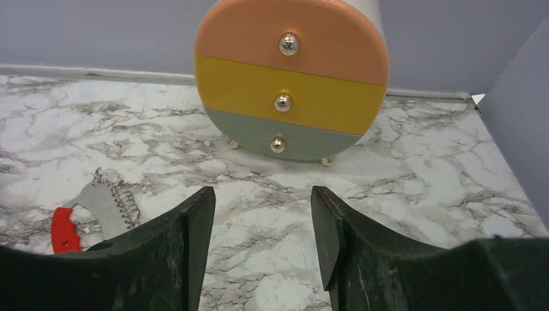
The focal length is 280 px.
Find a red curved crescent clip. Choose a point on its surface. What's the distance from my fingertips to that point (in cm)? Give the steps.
Where the fingertips would meet: pixel (263, 192), depth ~ 14.9 cm
Red curved crescent clip: pixel (65, 239), depth ~ 34.9 cm
Forward = object depth - fingertip depth = 34.9 - 14.9 = 20.0 cm
Right of the fingertips ~ -25.8 cm
Down from the fingertips ~ 8.5 cm
Total distance = sqrt(forward**2 + right**2 + down**2) = sqrt(20.0**2 + (-25.8)**2 + 8.5**2) = 33.7 cm
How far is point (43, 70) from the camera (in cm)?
55.5
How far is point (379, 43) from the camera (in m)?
0.271
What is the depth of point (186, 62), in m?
0.551
